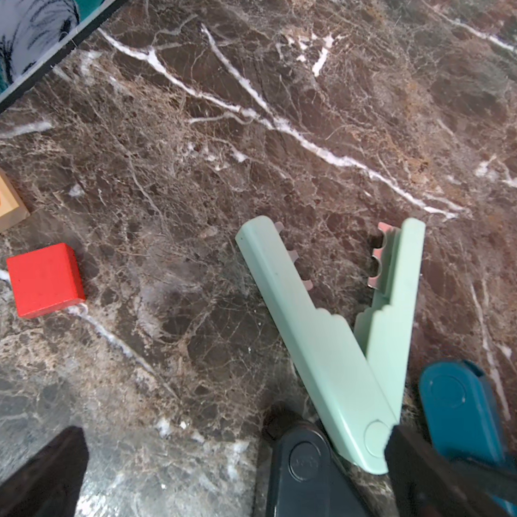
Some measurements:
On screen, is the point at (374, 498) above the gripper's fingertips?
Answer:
No.
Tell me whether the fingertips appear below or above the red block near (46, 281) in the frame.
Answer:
Below.
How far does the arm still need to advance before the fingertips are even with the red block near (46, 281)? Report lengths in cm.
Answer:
About 7.9 centimeters.
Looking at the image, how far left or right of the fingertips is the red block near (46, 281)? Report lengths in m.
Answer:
0.098 meters to the left.
